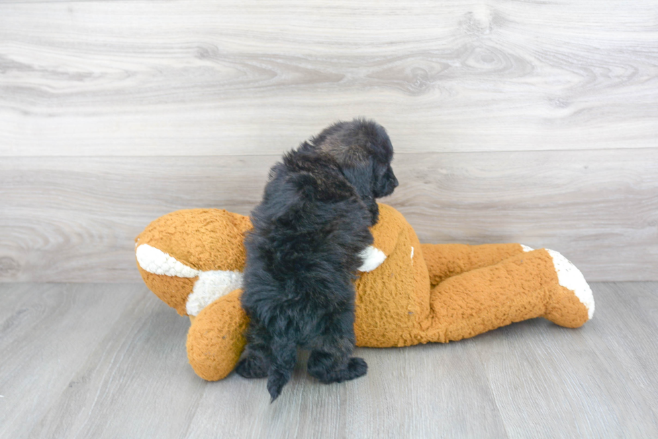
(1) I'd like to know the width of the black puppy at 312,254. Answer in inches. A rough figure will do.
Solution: about 5 inches
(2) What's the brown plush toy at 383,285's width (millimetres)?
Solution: about 178 millimetres
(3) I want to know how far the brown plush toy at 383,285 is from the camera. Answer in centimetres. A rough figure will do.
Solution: about 85 centimetres
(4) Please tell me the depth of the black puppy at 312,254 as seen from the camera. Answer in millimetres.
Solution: about 754 millimetres
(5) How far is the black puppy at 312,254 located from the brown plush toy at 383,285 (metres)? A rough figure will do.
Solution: about 0.13 metres
